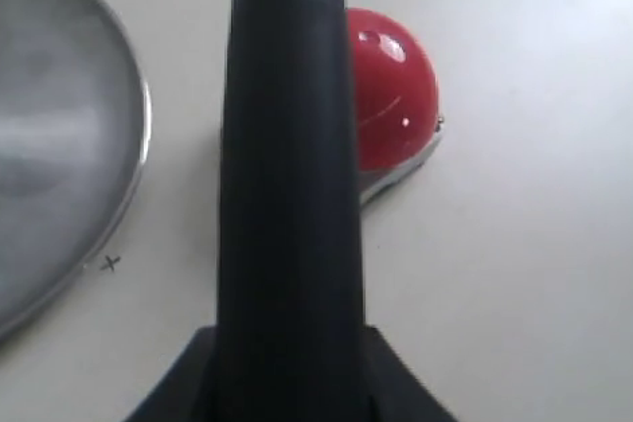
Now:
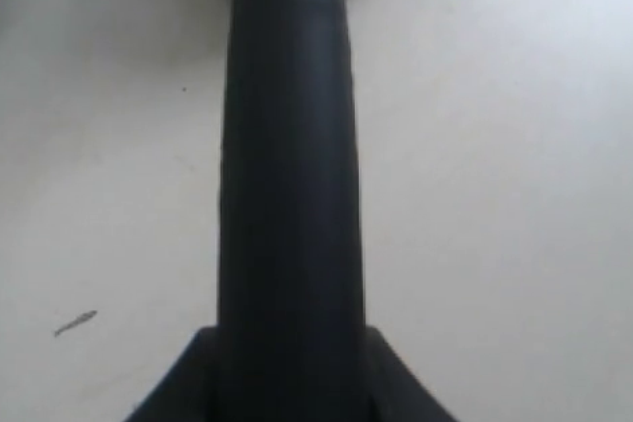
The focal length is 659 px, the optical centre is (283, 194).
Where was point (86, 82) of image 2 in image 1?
[199, 284]
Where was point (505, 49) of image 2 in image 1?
[505, 238]
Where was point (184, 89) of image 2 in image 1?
hidden
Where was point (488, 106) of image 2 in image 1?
[498, 285]
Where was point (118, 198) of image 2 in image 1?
hidden
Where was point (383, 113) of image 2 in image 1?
[422, 295]
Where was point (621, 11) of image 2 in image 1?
[586, 204]
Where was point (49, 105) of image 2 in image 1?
[173, 305]
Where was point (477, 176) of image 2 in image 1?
[497, 343]
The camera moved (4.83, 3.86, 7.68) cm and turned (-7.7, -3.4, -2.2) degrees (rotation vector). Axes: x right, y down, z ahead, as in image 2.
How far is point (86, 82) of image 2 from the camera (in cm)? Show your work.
Match in image 1: (199, 284)
Lens distortion: small
With the camera's turn undone = (199, 284) rotated by (7.7, 3.4, 2.2) degrees = (237, 192)
Disparity in x = 237 − 86 = 151 px
Pixels from centre = 237 − 283 = -46 px
Depth = (focal length × move right − pixels from centre × move ahead) ÷ disparity = (659 × 4.83 − (-46) × 7.68) ÷ 151 = (3182.97 − (-353.28)) ÷ 151 = 3536.25 ÷ 151 = 23.4 cm
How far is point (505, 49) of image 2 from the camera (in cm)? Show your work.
Match in image 1: (505, 238)
Lens distortion: small
With the camera's turn undone = (505, 238) rotated by (7.7, 3.4, 2.2) degrees = (549, 159)
Disparity in y = 159 − 49 = 110 px
Pixels from centre = 159 − 194 = -35 px
Depth = (focal length × move down − pixels from centre × move ahead) ÷ disparity = (659 × 3.86 − (-35) × 7.68) ÷ 110 = (2543.74 − (-268.8)) ÷ 110 = 2812.54 ÷ 110 = 25.6 cm
